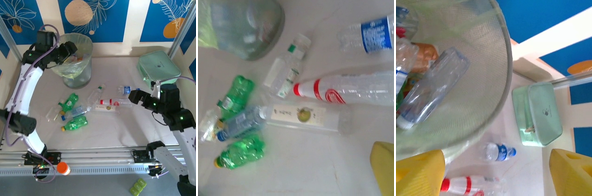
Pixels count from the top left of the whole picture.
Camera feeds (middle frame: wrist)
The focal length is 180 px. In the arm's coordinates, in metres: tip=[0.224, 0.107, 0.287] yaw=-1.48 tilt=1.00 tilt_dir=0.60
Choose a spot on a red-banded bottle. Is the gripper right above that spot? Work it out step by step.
Red-banded bottle: at (348, 89)
Where the gripper would land: (381, 152)
Gap right in the image ≈ -0.026 m
Gap up in the image ≈ 0.101 m
Image right, in the arm's axes = (cos(yaw), sin(yaw)) = (cos(-1.48), sin(-1.48)) = (0.091, -0.996)
Image up, in the arm's axes = (-sin(yaw), cos(yaw)) = (0.996, 0.091)
Move = gap right · image right + gap up · image up = -0.026 · (0.091, -0.996) + 0.101 · (0.996, 0.091) = (0.098, 0.035) m
New position = tip + move = (0.224, 0.107) + (0.098, 0.035) = (0.322, 0.142) m
Length of the move = √(0.098² + 0.035²) = 0.104 m
Lined up (within 0.02 m)? 0.104 ≥ 0.02, so no
